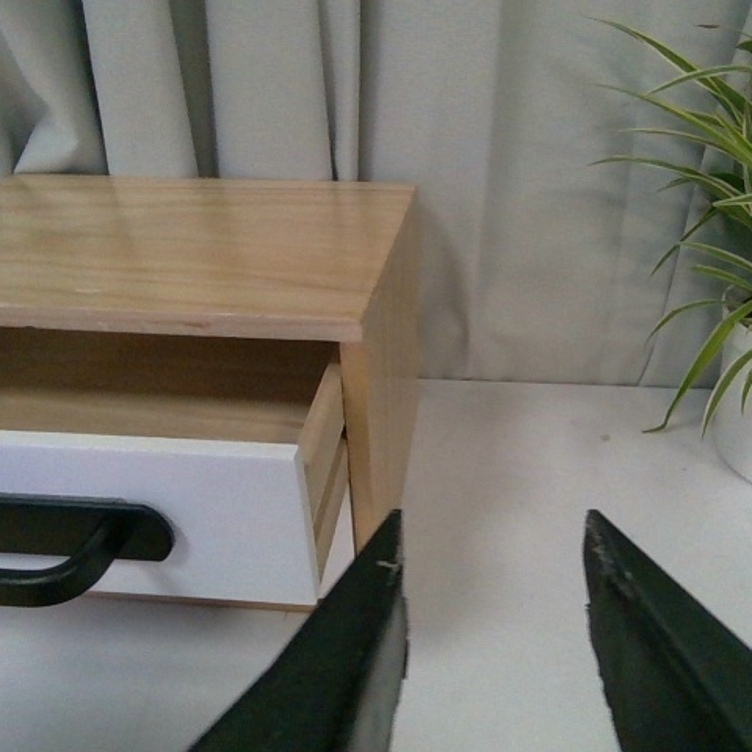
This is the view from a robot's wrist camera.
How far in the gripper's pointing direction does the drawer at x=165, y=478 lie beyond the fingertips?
4.0 in
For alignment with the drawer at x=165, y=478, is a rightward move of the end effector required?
no
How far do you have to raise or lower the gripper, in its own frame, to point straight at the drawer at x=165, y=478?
down by 2.9 in
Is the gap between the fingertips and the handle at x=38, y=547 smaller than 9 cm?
no
